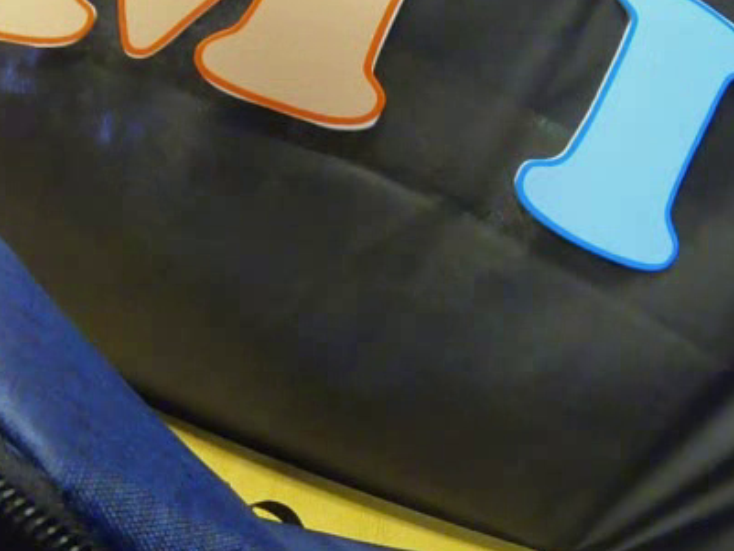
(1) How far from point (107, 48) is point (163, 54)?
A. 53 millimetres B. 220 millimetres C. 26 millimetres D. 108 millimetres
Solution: A.
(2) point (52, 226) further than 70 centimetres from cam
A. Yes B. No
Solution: B.
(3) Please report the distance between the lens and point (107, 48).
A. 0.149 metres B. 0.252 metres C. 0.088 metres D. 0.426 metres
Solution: D.
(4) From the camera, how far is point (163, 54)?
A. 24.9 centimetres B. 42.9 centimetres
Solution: B.
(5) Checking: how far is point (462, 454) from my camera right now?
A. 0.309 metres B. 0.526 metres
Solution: B.
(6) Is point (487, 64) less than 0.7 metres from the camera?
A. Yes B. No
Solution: A.
